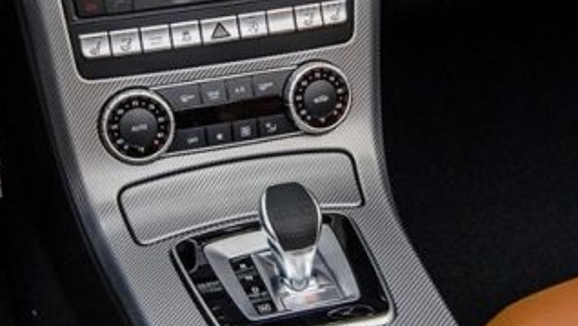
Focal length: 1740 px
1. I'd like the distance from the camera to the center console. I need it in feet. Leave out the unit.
4.2
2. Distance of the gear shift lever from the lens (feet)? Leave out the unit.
3.8
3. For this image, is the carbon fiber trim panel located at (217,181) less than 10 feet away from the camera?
Yep.
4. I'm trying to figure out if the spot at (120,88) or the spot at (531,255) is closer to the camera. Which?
spot at (120,88)
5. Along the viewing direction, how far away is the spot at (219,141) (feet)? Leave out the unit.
4.2
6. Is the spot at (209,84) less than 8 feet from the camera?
Yep.
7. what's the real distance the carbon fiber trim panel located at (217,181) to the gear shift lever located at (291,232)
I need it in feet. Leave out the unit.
0.4
